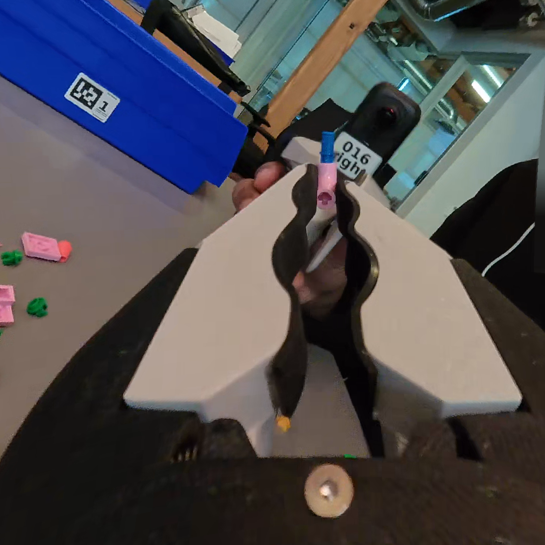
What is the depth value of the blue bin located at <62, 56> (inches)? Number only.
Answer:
15.1
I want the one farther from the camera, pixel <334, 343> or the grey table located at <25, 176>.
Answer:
pixel <334, 343>
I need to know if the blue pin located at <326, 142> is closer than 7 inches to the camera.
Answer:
yep
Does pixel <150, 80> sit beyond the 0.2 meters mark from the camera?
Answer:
yep
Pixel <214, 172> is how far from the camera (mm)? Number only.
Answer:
455
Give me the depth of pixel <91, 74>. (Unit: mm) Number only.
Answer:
392
